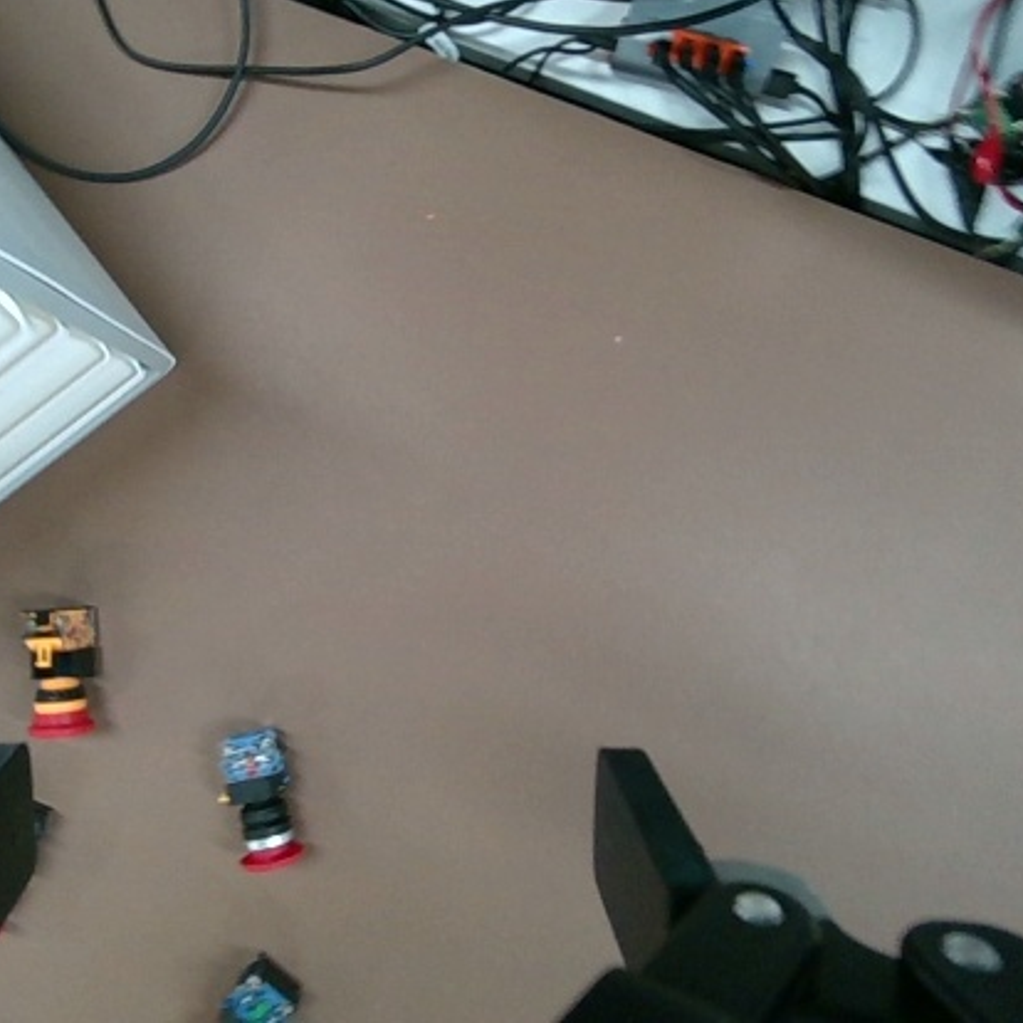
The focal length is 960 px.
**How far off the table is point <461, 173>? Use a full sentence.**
Point <461, 173> is 0 mm above the table.

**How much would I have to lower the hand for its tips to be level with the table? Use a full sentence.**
The fingertips are 427 mm off the table.

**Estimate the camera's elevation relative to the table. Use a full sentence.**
The camera is 594 mm above the table.

